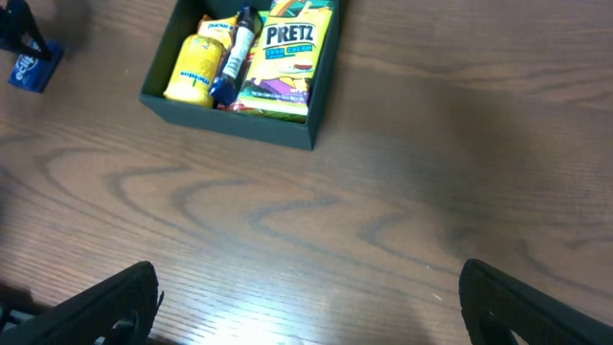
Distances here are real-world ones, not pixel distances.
The Euclidean distance from the point at (x=281, y=328) to the point at (x=125, y=258) measures eight inches.
Looking through the camera, the point at (x=125, y=258) is about fifteen inches away.
A string stretched from the point at (x=53, y=245) to the point at (x=307, y=96) would measure fourteen inches.
Judging by eye, the point at (x=158, y=160) is sixteen inches from the camera.
